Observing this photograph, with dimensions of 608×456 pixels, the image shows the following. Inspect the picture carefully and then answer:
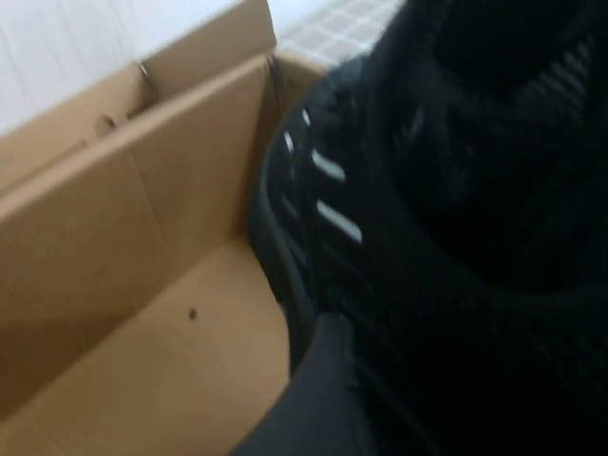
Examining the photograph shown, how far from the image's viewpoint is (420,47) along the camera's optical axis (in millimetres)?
136

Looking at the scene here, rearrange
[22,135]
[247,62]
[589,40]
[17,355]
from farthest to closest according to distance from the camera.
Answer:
[22,135], [247,62], [17,355], [589,40]

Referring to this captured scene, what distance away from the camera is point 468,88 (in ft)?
0.45

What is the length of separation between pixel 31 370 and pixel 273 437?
336 mm

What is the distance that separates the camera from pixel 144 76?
542 mm

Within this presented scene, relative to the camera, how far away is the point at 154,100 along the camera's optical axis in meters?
0.55

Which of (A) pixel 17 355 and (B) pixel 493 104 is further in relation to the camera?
(A) pixel 17 355

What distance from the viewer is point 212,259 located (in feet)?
1.43

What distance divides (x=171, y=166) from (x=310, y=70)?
4.45 inches

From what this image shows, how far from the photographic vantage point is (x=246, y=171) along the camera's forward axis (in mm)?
428

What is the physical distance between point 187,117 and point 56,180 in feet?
0.30

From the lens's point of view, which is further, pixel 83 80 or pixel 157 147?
pixel 83 80

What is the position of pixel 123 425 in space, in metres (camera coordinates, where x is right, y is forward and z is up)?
(-0.106, 0.350, -0.111)

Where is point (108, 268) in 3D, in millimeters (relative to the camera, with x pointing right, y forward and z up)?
(-121, 366, -17)

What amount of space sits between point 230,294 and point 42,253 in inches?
5.16

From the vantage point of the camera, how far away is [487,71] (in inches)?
5.29

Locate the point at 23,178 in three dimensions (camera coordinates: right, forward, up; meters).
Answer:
(-0.230, 0.482, 0.052)

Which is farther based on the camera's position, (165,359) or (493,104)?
(165,359)

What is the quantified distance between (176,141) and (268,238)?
0.20 meters

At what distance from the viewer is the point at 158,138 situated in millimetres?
353

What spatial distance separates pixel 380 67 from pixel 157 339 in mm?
294

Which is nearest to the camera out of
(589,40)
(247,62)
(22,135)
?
(589,40)

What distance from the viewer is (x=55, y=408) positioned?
0.36 meters
